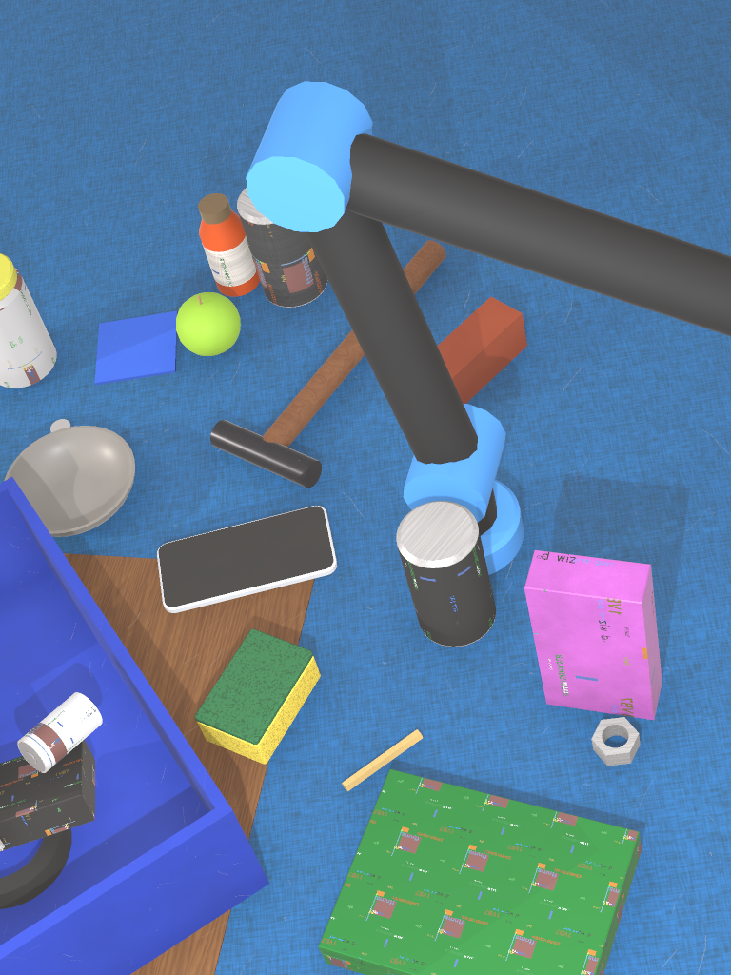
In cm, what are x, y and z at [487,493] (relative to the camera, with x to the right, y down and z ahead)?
(9.9, 0.5, 143.6)

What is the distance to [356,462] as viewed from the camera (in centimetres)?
162.1

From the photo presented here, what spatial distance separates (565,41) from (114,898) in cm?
110.4

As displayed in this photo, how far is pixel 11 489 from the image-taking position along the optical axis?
4.956 feet

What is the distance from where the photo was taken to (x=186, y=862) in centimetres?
128.9

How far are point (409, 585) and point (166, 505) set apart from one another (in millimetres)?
301

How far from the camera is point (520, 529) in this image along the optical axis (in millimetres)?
1513

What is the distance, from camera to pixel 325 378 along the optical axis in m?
1.659

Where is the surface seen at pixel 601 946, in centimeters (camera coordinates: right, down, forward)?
(16.8, 32.7, 126.1)

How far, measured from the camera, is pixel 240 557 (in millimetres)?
1564

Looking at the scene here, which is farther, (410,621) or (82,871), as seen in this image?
(410,621)

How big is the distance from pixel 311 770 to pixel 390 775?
81mm

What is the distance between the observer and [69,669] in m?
1.528

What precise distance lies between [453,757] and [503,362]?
0.415m

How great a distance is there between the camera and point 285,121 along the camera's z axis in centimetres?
120.0

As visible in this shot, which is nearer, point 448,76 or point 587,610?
point 587,610

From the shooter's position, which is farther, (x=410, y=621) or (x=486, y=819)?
(x=410, y=621)
